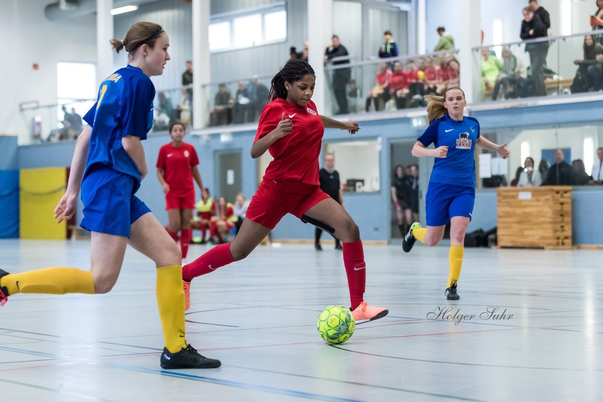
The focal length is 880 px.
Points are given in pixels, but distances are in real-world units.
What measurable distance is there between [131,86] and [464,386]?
7.10 ft

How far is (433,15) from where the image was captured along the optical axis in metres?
30.9

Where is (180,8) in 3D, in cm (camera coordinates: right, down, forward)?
(-489, -776, 3559)

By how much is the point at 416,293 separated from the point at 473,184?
127 cm

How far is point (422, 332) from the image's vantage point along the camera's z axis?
19.1 ft

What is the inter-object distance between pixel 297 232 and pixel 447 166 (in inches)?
741

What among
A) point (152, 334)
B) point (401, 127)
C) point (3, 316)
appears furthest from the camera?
point (401, 127)

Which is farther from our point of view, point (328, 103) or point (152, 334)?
point (328, 103)

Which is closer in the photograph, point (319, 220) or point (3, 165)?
point (319, 220)

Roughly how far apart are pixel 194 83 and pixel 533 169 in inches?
484

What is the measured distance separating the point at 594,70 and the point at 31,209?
23988 millimetres

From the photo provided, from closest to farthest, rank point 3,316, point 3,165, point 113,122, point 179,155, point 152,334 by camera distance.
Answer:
1. point 113,122
2. point 152,334
3. point 3,316
4. point 179,155
5. point 3,165

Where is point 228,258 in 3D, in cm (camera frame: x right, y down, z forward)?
(-54, 43, 646)

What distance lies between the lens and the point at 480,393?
3743 millimetres

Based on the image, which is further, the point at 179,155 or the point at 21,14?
the point at 21,14

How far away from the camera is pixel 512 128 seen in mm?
21828

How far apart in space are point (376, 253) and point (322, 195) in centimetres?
1291

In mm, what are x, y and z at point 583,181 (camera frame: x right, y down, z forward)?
(6718, -457, 20971)

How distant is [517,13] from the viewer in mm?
28465

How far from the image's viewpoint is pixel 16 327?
6.33 metres

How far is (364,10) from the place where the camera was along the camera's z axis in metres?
29.4

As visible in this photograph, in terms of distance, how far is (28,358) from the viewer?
482cm

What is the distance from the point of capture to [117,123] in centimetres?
442
